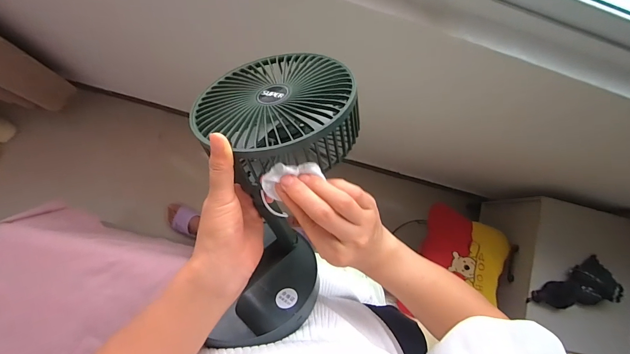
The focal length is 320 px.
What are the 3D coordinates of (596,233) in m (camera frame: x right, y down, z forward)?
(0.968, 0.192, 1.036)

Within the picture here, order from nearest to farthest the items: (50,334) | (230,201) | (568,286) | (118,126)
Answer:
1. (230,201)
2. (50,334)
3. (568,286)
4. (118,126)

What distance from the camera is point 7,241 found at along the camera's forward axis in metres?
0.796

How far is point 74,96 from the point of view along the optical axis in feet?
4.104

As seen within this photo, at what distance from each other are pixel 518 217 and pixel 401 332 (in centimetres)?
83.2

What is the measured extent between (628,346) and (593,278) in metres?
0.284

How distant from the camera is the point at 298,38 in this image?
127.7cm

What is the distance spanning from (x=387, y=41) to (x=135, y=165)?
1176 millimetres

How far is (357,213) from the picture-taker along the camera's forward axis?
271 millimetres

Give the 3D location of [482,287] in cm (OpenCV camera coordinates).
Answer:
(53.3, 35.0, 97.4)

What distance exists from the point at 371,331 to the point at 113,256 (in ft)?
2.372

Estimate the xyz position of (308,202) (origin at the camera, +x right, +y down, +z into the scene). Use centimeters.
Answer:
(-0.4, 2.1, 26.4)

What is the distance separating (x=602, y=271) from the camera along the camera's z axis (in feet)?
3.100

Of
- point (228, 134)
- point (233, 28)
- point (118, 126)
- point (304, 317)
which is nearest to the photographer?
point (228, 134)

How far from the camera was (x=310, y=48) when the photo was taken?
4.298 feet

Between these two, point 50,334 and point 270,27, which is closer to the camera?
point 50,334

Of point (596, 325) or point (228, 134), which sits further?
point (596, 325)

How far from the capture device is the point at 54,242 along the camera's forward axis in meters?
0.811

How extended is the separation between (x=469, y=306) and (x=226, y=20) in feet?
3.883

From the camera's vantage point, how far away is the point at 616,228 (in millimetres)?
1025

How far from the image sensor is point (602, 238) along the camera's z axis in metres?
1.033

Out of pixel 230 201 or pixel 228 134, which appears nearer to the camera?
pixel 230 201

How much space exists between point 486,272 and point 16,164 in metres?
1.788
